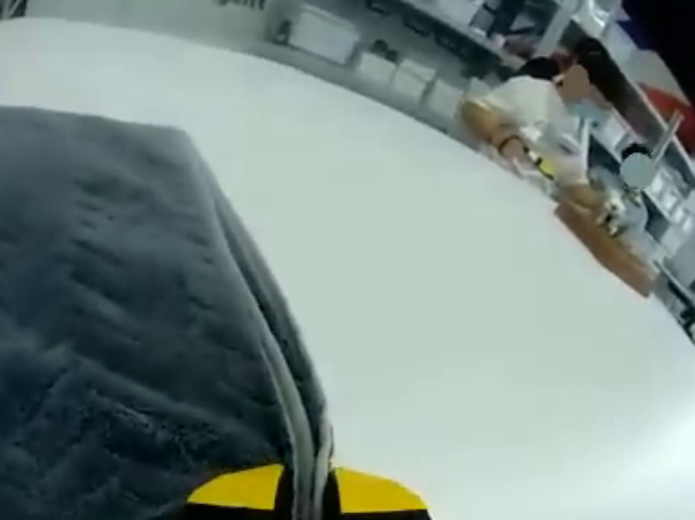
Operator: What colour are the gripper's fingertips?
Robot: Yellow and black
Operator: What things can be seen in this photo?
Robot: Folded cloth, white table, gripper fingers, cluttered shelves, people
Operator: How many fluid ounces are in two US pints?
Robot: Two US pints hold 32 US fluid ounces.
Operator: am i right that point <546, 239> is further from camera than the towel seen at <2, 368>
Reply YES or NO.
Robot: YES
Operator: What's the as-the-crow-flies distance from point <342, 433> to the towel seen at <2, 368>? Use a full sentence.
Robot: Between point <342, 433> and the towel seen at <2, 368>, the distance is 125 millimeters.
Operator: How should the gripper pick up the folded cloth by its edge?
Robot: Close the fingers gently on the layered edge and lift slowly so the folds stay together.
Operator: How do point <342, 433> and point <535, 102> compare, which is closer to the camera? Use a full sentence.
Robot: The nearer to the camera, of point <342, 433> and point <535, 102>, is point <342, 433>.
